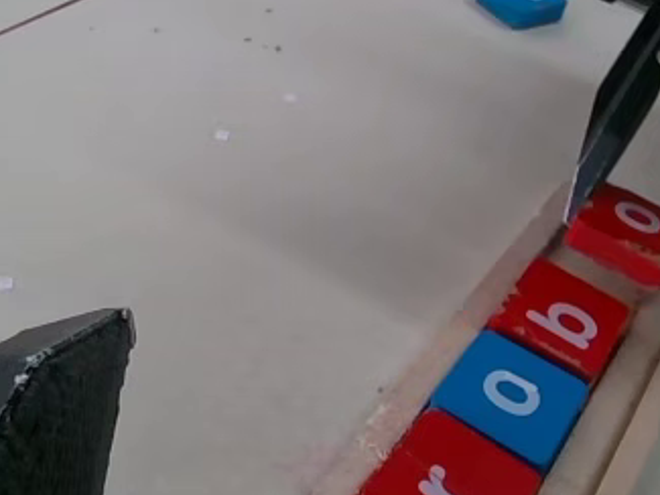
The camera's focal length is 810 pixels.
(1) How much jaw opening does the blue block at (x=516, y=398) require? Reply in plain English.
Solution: About 3.1 cm across.
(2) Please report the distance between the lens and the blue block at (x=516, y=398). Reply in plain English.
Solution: Close to 19.4 cm.
